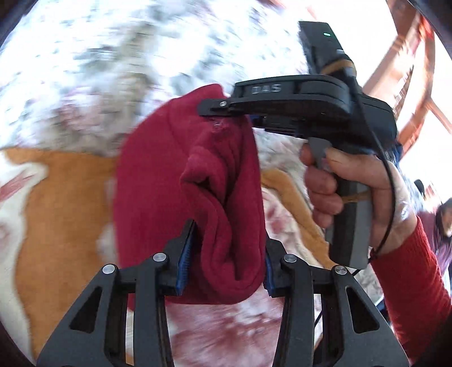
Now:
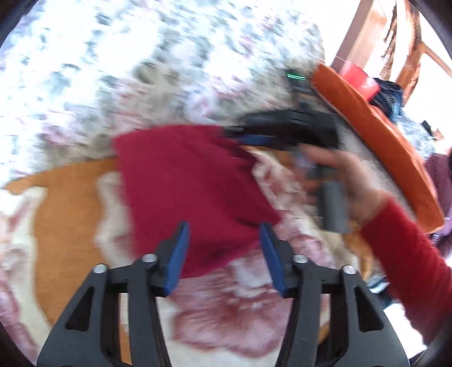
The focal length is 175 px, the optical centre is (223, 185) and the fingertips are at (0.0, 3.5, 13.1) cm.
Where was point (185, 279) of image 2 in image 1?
[187, 305]
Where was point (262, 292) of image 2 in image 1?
[257, 320]
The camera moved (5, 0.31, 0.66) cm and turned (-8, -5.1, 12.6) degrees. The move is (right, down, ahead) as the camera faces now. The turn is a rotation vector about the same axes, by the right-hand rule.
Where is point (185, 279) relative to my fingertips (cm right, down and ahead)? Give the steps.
In image 1: (187, 305)
Lens distortion: too large to triangulate
Depth ≈ 18.3 cm
Right of the camera ≈ -4.6 cm
Down from the camera ≈ 11.4 cm
Offset = (right, down, depth) - fingertips = (-4.6, 11.4, 18.3) - (0.0, 3.5, 13.1) = (-4.6, 7.9, 5.2) cm
Between the fingers? no
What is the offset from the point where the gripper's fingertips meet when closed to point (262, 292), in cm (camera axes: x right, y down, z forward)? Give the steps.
In image 1: (257, 320)
Lens distortion: too large to triangulate
Depth ≈ 19.9 cm
Right of the camera ≈ 5.1 cm
Down from the camera ≈ 14.4 cm
Offset = (right, down, depth) - fingertips = (5.1, 14.4, 19.9) - (0.0, 3.5, 13.1) = (5.1, 10.9, 6.8) cm
Between the fingers? no
